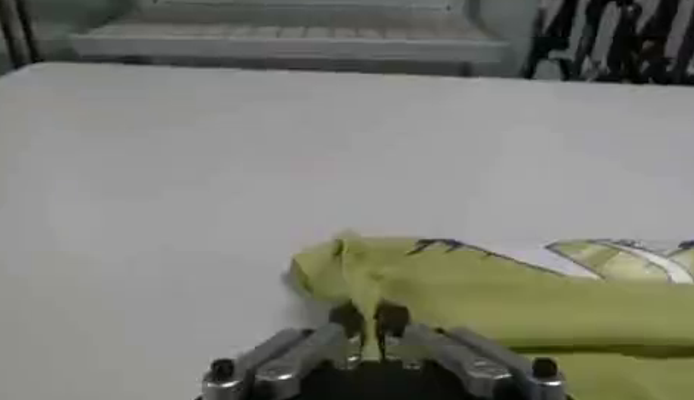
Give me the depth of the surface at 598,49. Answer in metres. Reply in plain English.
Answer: The depth of the surface at 598,49 is 1.118 m.
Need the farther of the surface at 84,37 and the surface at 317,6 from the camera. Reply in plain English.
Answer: Seen from the camera, of the surface at 84,37 and the surface at 317,6 the further one is the surface at 317,6.
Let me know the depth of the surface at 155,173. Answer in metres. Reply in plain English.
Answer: Along the camera's viewing axis, the surface at 155,173 is 0.343 m out.
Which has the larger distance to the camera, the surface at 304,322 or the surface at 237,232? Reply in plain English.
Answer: In this photo, of the surface at 304,322 and the surface at 237,232, the more distant one is the surface at 237,232.
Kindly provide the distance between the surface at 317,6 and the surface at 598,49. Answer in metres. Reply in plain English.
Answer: The surface at 598,49 lies at a distance from the surface at 317,6 of about 0.682 m.
